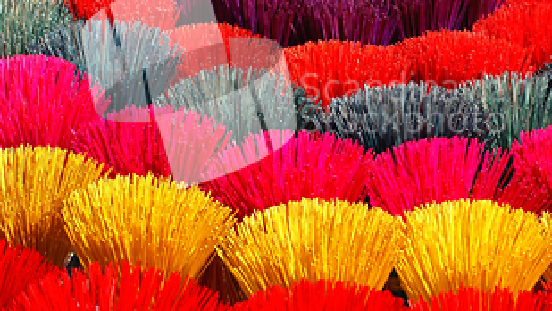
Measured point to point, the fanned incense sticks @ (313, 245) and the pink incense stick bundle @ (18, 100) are 0.6 metres apart.
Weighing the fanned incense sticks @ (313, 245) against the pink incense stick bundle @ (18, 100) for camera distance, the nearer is the fanned incense sticks.
